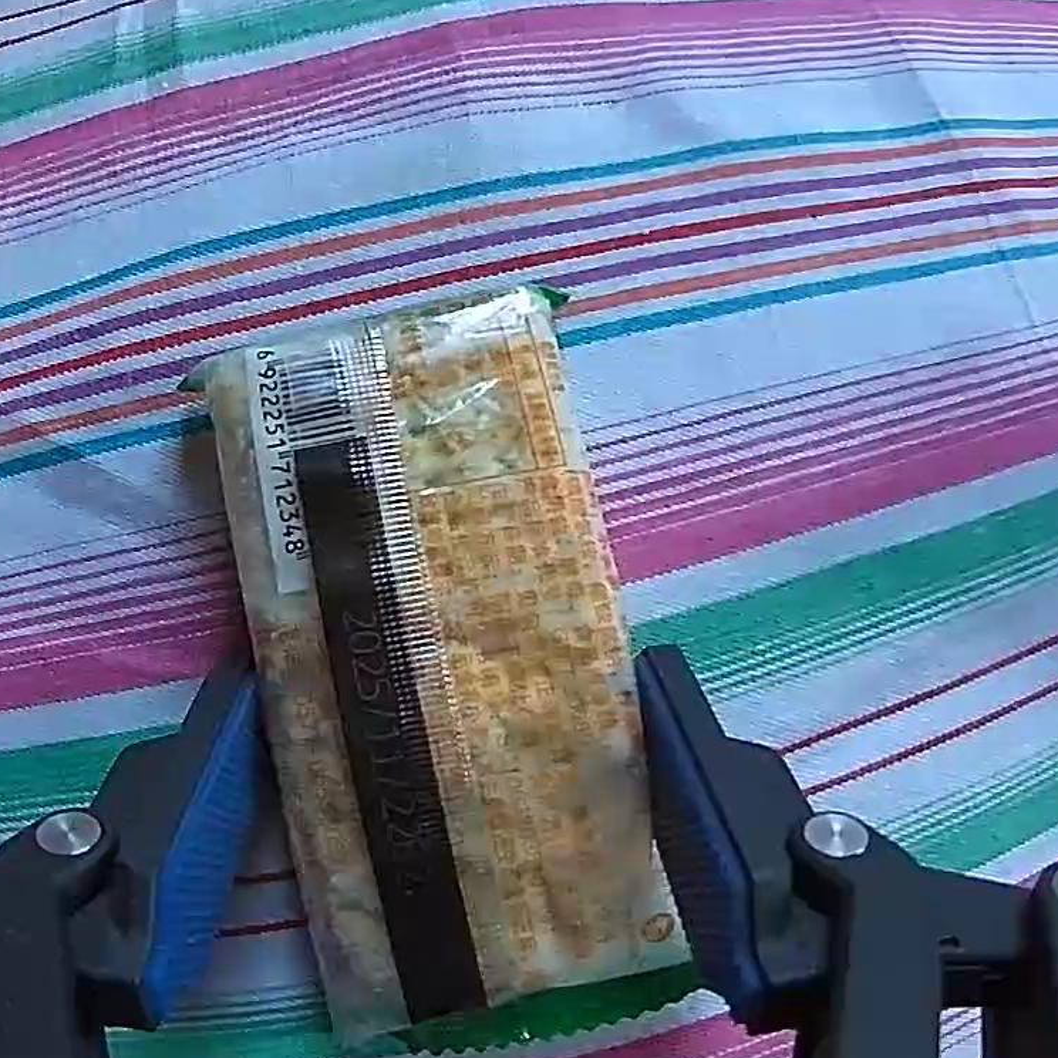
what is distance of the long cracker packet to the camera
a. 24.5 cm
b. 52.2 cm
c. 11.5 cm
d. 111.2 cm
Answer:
c. 11.5 cm
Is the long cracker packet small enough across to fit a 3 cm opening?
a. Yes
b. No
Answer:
b. No
